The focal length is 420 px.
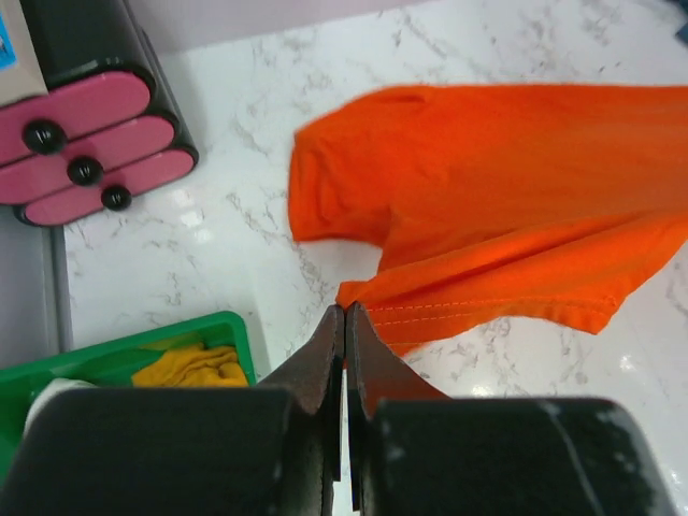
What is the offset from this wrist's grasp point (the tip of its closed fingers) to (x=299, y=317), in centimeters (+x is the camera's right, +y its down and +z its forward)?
(-5.3, 4.4, 30.6)

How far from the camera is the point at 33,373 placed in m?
0.377

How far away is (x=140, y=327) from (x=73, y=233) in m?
0.141

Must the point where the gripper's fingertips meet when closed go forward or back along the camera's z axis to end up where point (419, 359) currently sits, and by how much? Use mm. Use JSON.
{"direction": "forward", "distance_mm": 295}

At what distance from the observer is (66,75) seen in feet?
1.064

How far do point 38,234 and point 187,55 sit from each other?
0.965 feet

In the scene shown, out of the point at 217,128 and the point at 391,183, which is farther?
the point at 217,128

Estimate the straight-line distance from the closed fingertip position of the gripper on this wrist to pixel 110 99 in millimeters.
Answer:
326

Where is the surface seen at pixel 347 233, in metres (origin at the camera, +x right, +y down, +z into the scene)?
(-0.003, -0.029, 0.479)

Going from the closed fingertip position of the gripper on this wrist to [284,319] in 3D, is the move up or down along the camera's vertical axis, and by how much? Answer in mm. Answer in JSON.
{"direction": "down", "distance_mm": 46}

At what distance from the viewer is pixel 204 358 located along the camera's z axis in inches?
16.43

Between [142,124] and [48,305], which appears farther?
[48,305]

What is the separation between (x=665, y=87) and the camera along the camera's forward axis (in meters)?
0.534

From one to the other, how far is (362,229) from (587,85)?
0.350 metres

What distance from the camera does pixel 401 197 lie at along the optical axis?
1.509ft

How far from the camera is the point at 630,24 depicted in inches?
23.24

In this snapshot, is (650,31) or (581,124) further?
(650,31)

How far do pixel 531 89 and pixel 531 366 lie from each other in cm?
34.1

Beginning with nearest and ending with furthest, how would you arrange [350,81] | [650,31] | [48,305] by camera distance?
[48,305], [350,81], [650,31]

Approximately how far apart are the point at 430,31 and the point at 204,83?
1.031 feet

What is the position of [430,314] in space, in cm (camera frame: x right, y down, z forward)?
(2.8, 1.9, 14.9)

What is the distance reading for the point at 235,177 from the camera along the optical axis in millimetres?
505

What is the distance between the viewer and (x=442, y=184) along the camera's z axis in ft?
1.509

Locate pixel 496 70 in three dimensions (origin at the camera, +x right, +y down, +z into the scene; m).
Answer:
(0.196, -0.254, 0.561)

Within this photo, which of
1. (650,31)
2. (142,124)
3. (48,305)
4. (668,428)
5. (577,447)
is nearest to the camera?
(577,447)

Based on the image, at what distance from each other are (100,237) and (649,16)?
0.790 meters

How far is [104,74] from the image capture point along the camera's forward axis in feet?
1.095
